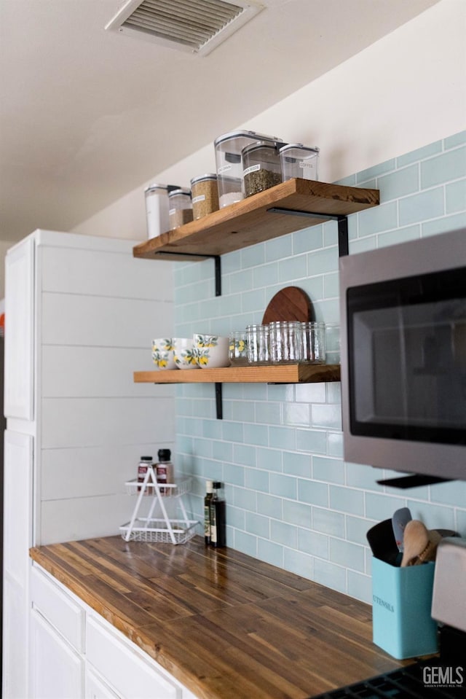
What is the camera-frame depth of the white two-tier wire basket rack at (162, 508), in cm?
253.7
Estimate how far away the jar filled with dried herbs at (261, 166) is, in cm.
182.2
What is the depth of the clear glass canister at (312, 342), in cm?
185.3
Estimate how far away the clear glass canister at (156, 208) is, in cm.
237.7
